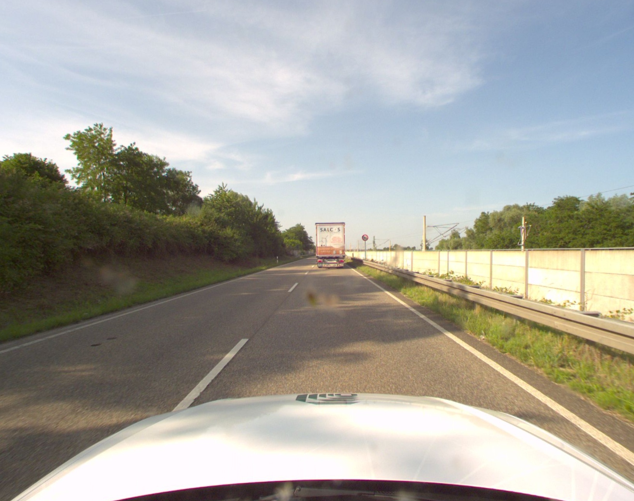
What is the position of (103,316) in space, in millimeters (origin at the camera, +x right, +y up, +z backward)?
(-5273, -1605, -9352)

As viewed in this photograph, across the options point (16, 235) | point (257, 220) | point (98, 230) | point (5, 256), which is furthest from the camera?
point (257, 220)

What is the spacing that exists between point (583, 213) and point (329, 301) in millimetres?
73184

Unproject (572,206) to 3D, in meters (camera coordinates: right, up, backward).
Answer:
(51.14, 8.80, -74.80)

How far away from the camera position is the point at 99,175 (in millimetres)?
41387

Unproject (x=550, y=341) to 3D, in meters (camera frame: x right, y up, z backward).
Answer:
(3.57, -1.38, -5.71)

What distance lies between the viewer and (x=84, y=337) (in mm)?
6924

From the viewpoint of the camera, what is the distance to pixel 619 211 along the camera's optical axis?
66333 millimetres

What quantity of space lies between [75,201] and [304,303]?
14.1 m

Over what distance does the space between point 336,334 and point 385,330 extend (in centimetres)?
108

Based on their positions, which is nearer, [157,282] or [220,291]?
[220,291]

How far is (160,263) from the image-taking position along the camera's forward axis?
2434 centimetres

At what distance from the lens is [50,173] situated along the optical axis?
36979 mm

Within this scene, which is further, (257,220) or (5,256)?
(257,220)

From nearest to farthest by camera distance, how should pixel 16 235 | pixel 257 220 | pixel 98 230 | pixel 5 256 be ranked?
1. pixel 5 256
2. pixel 16 235
3. pixel 98 230
4. pixel 257 220

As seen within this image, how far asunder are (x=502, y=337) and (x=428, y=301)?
4.44 m

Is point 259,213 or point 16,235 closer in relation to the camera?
point 16,235

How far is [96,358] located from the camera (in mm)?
5517

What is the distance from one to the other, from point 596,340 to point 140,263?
73.5 feet

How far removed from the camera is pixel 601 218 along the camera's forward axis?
64.3 metres

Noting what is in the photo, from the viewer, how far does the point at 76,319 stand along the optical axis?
338 inches

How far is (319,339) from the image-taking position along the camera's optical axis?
6.54 meters

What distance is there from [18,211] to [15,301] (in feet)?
12.1
